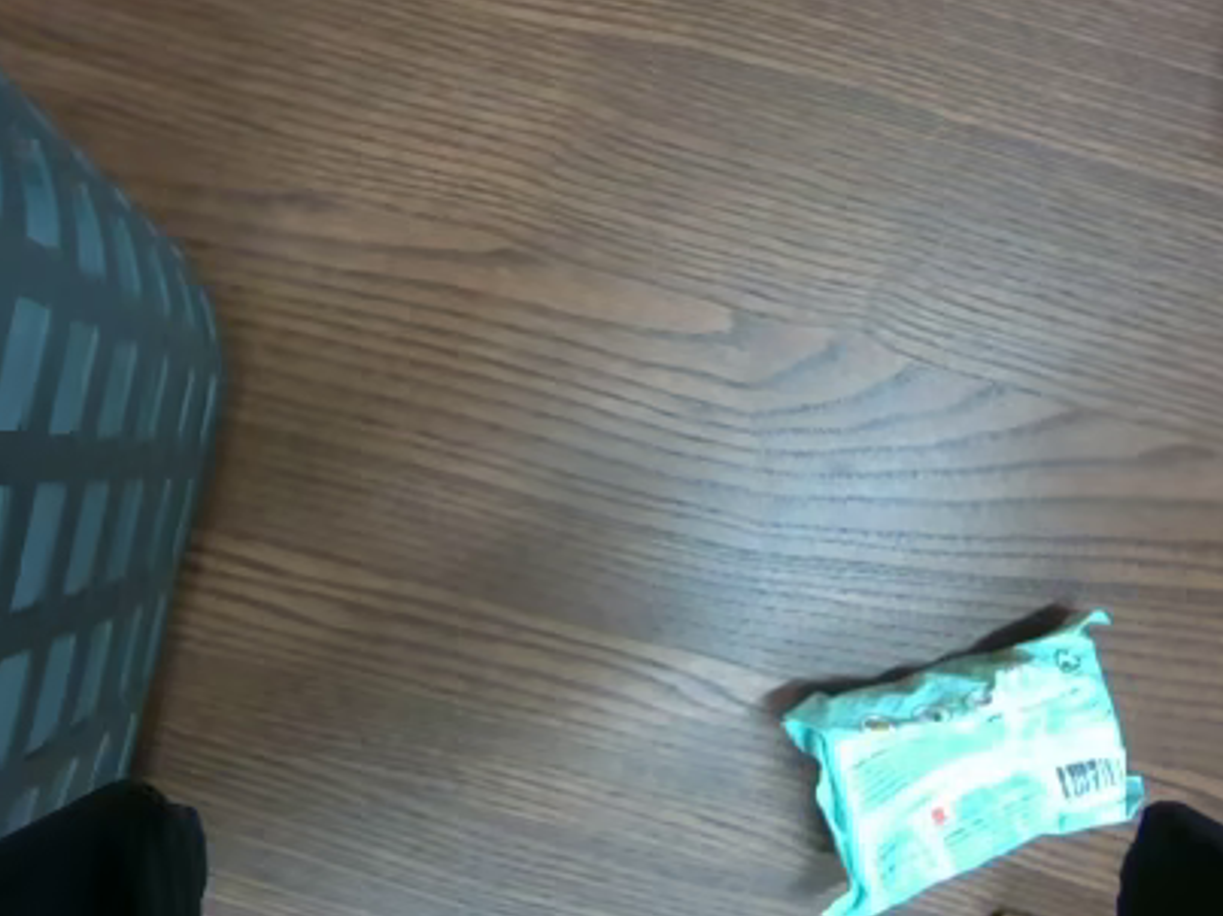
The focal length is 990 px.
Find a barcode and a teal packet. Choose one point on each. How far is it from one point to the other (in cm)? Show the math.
Barcode: at (1087, 777), depth ~ 34.3 cm
Teal packet: at (972, 750), depth ~ 33.4 cm
Gap across the image ~ 4.5 cm
Depth gap = 34.3 - 33.4 = 0.9 cm
Distance = sqrt(gap across the image**2 + depth gap**2) = sqrt(4.5**2 + 0.9**2) = 4.6 cm
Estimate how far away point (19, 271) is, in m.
0.171
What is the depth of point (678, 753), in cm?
35.3
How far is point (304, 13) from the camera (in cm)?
34.2
